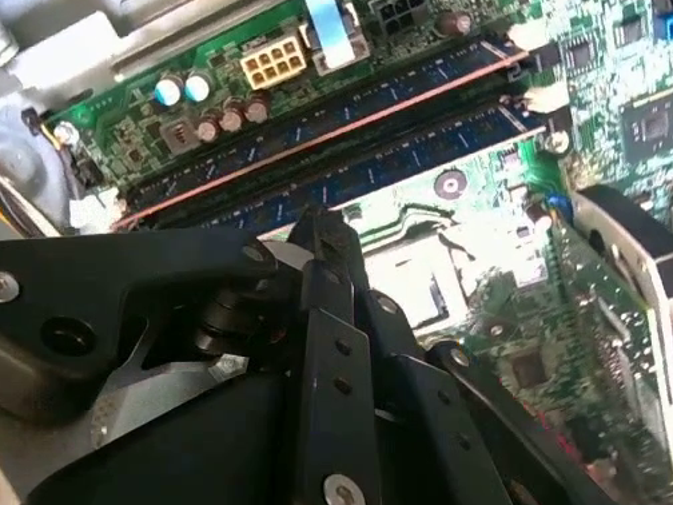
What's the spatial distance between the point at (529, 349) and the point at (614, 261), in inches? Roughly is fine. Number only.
3
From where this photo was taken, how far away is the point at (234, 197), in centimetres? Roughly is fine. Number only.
19
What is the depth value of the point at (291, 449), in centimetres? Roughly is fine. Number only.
7
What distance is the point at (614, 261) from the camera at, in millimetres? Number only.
165
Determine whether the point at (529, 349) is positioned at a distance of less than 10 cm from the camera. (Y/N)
N
